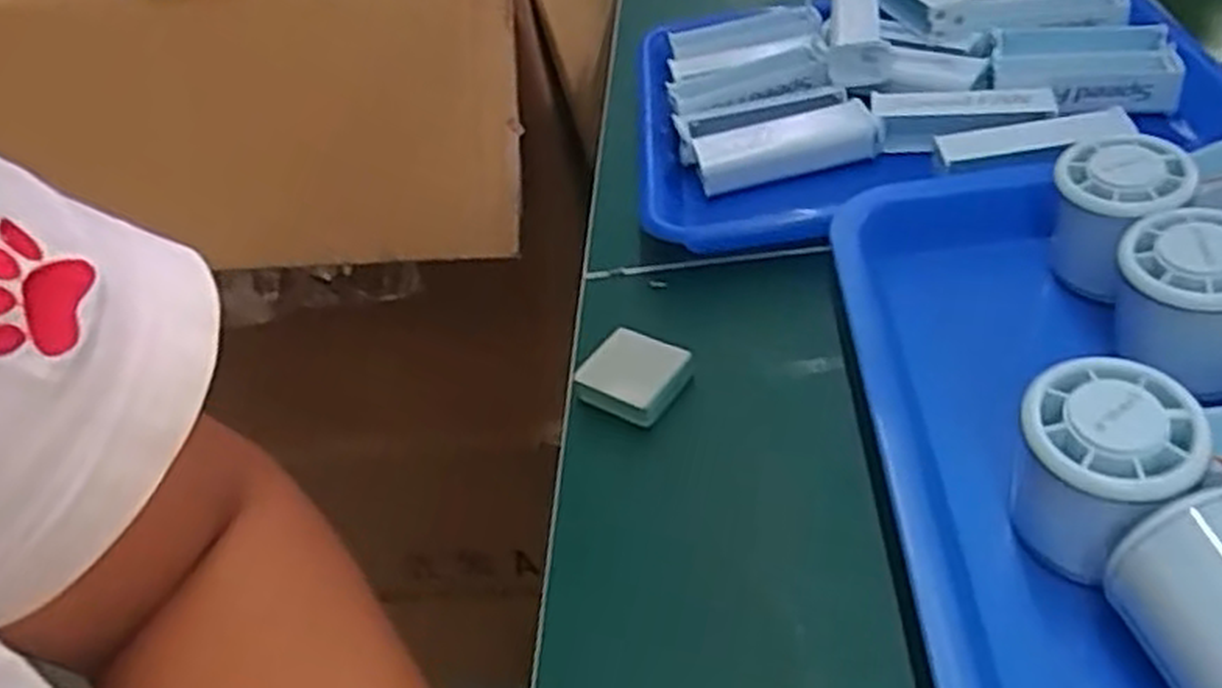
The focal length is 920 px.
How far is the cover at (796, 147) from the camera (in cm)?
52.1
